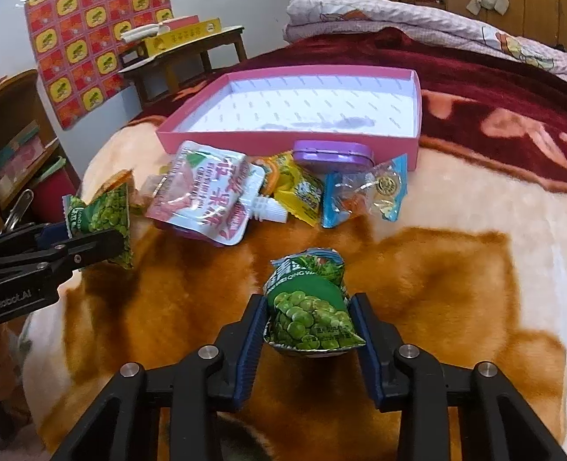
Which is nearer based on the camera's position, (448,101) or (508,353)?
(508,353)

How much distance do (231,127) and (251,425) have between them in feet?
0.961

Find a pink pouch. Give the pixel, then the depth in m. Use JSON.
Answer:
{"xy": [207, 198], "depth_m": 0.182}

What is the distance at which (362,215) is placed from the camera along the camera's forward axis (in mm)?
180

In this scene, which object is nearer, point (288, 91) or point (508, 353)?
point (508, 353)

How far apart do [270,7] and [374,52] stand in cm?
207.6

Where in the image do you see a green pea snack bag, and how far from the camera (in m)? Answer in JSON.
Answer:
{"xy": [308, 305], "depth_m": 0.100}

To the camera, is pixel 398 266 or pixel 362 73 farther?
pixel 362 73

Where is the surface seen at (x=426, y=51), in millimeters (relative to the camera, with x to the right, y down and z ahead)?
(377, -498, 543)

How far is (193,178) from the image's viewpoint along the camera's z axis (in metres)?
0.187

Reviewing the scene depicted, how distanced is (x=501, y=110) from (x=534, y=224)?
18.0 centimetres

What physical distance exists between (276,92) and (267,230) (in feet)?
0.806

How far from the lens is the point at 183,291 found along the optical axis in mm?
173

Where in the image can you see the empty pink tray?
(292,141)

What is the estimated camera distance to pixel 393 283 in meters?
0.145

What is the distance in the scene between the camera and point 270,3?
5.857ft

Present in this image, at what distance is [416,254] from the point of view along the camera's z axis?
0.152 metres

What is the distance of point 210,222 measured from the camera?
17.3 centimetres

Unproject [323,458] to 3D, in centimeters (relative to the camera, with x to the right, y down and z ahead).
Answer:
(1.5, 10.6, 9.1)

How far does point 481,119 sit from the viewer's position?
0.226 m
